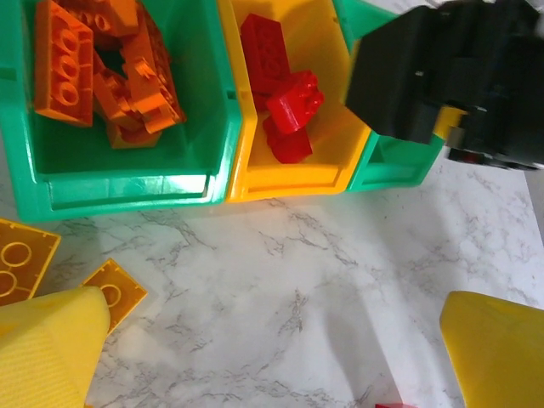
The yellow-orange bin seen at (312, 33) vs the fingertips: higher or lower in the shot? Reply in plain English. In the shot, the yellow-orange bin seen at (312, 33) appears higher than the fingertips.
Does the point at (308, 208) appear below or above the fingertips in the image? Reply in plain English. The point at (308, 208) appears above the fingertips in the image.
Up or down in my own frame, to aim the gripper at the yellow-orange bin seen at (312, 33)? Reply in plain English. To aim directly at the yellow-orange bin seen at (312, 33), the end effector must shift, in its own frame, up.
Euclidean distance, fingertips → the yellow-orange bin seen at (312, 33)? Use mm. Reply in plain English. The yellow-orange bin is located 284 mm from the end effector's fingertips.
